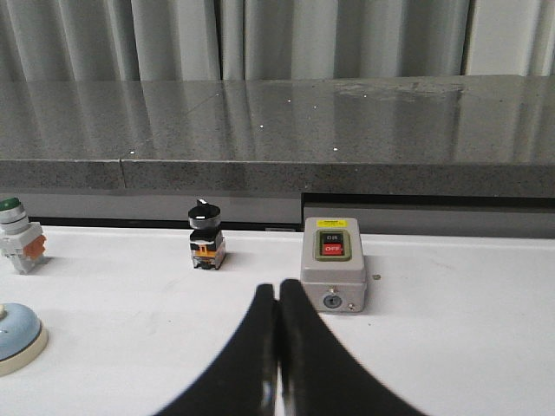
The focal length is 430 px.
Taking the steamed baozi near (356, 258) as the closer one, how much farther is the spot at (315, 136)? This photo doesn't show any steamed baozi.
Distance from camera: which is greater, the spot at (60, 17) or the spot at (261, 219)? the spot at (60, 17)
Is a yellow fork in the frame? no
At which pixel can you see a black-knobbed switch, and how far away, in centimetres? (205, 235), 45.3 cm
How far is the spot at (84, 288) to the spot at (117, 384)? 14.8 cm
